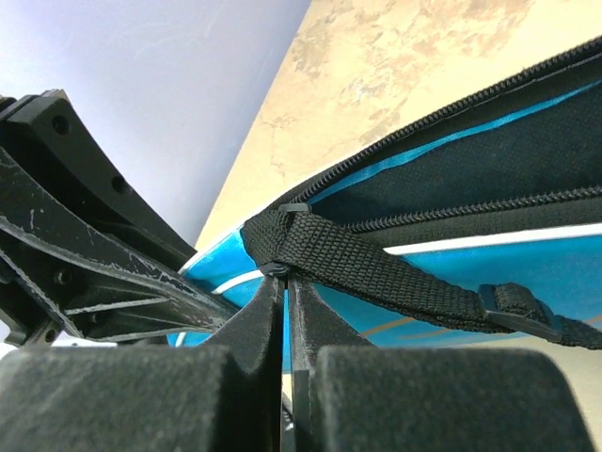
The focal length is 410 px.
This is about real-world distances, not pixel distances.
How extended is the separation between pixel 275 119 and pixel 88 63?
0.278 m

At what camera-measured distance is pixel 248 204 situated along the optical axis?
0.628 metres

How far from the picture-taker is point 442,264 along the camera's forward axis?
0.125 meters

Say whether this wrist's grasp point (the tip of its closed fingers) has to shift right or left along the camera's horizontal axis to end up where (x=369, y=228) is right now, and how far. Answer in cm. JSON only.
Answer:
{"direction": "right", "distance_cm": 2.7}

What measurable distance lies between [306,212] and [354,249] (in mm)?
20

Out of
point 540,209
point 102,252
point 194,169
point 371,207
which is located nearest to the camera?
point 540,209

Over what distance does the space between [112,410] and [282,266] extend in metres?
0.102

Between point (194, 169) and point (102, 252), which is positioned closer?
point (102, 252)

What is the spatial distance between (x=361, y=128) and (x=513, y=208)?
394mm

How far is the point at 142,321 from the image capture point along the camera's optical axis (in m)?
0.189

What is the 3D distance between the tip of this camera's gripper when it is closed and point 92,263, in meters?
0.076

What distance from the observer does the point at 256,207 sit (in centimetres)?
60.9

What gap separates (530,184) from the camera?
0.385ft

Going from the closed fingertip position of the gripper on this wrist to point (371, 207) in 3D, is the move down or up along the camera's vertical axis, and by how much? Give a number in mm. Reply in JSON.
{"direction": "up", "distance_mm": 24}

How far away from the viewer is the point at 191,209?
2.400 ft

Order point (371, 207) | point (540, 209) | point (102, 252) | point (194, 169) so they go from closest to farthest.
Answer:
point (540, 209), point (371, 207), point (102, 252), point (194, 169)

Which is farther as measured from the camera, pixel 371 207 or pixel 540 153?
pixel 371 207

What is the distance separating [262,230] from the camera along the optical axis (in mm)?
143

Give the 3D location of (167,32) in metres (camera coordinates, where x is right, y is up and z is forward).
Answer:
(-0.201, 0.291, 0.612)

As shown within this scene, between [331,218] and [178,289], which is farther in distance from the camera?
[178,289]

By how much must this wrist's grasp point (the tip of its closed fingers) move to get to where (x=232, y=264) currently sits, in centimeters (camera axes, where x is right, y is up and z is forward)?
(-2.2, 0.3, 1.3)

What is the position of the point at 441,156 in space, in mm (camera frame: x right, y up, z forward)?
(42, 21, 124)

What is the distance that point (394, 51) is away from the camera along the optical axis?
49.4 cm

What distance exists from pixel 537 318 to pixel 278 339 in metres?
0.089

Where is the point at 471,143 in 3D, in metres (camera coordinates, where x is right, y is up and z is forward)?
(0.050, 0.024, 0.120)

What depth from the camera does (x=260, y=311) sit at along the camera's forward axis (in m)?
0.099
